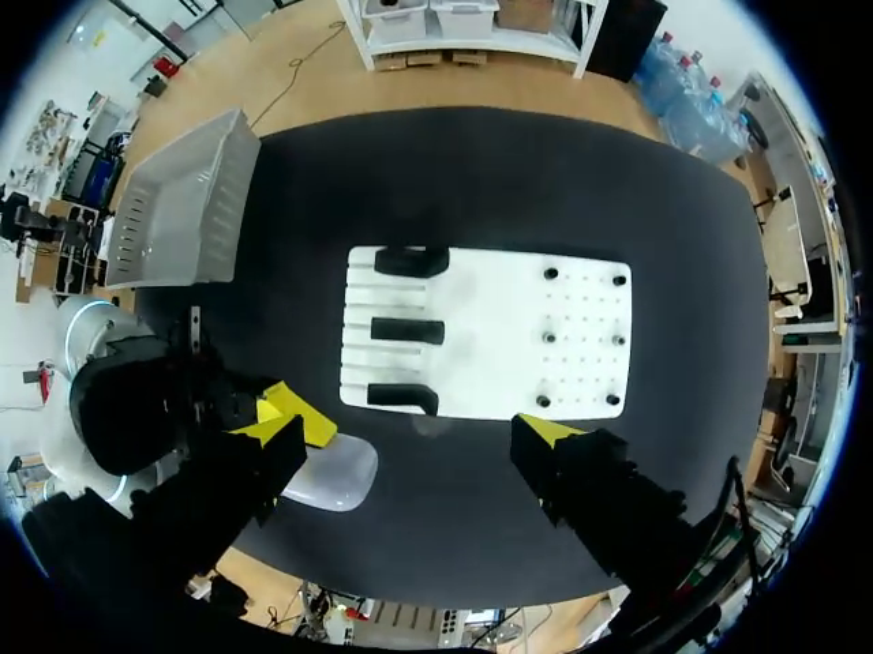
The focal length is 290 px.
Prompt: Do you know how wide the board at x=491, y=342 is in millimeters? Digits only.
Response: 161

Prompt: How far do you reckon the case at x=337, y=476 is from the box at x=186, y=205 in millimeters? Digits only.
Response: 500

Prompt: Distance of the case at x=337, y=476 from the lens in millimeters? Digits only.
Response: 106

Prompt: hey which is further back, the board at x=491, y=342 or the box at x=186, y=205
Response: box

